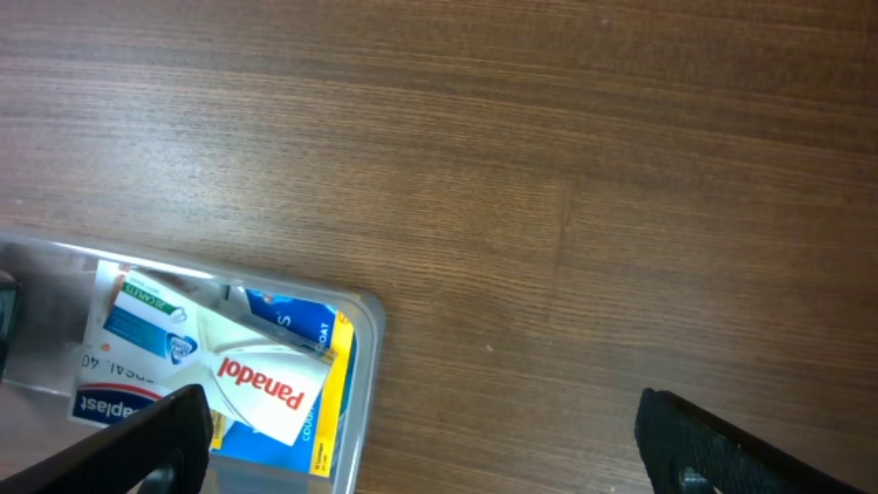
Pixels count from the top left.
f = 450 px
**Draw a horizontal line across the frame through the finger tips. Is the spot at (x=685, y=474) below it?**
Yes.

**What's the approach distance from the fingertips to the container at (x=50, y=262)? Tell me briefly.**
Roughly 206 millimetres ahead of the tips.

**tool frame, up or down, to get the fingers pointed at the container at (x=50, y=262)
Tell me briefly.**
Shift down.

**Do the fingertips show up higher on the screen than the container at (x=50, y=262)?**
No.

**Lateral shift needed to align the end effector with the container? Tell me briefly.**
275 millimetres to the left or so.

